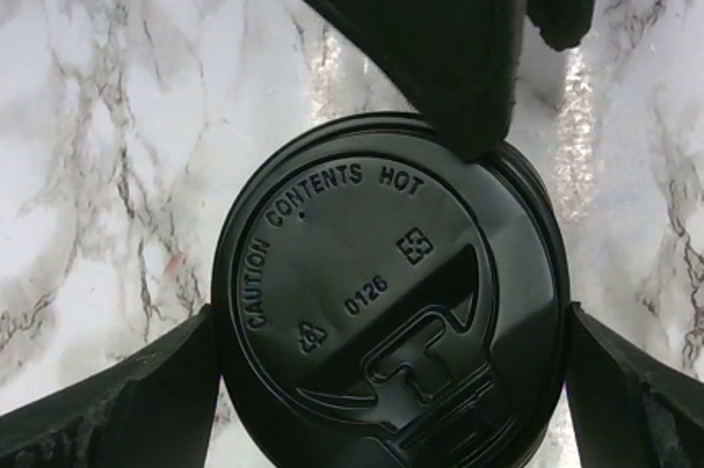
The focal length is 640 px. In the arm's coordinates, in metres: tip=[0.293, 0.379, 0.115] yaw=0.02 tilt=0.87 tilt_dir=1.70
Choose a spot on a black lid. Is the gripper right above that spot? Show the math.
Black lid: pixel (392, 279)
Spot straight below the gripper: (394, 331)
Error right in the image: about 0.001 m
Error up in the image: about 0.012 m
Image right, in the arm's axes = (cos(yaw), sin(yaw)) = (cos(0.02), sin(0.02)) = (1.000, 0.020)
Image up, in the arm's axes = (-sin(yaw), cos(yaw)) = (-0.020, 1.000)
Move = error right * image right + error up * image up = 0.001 * (1.000, 0.020) + 0.012 * (-0.020, 1.000) = (0.001, 0.012) m
Goal = tip + move = (0.293, 0.379) + (0.001, 0.012) = (0.294, 0.391) m
Length of the move = sqrt(0.001^2 + 0.012^2) = 0.012 m
Lined up (within 0.02 m)? 0.012 < 0.02, so yes
